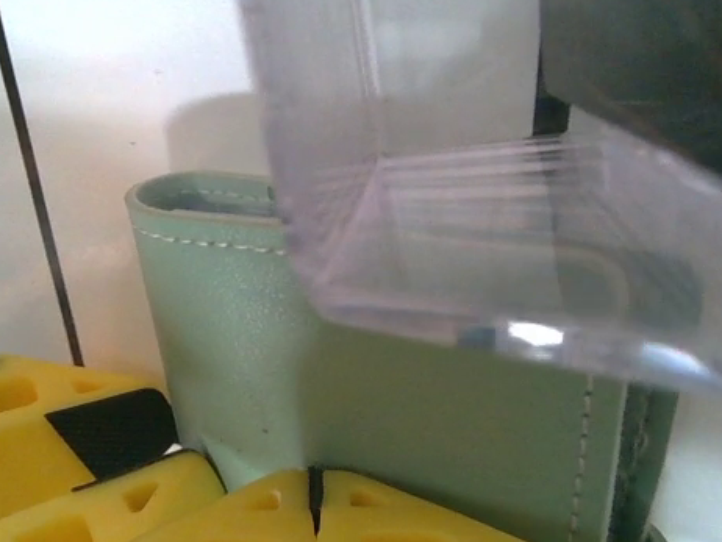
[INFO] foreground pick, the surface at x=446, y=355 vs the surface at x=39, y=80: the surface at x=446, y=355
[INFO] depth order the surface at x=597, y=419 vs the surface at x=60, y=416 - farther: the surface at x=60, y=416
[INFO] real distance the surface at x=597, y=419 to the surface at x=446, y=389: 1.6 centimeters
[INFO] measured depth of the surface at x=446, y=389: 7.3 centimeters
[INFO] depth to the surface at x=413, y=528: 7.2 centimeters
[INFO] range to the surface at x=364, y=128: 7.1 centimeters
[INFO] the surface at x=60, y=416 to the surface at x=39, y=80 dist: 5.8 centimeters
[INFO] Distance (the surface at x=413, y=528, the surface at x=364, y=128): 4.6 centimeters
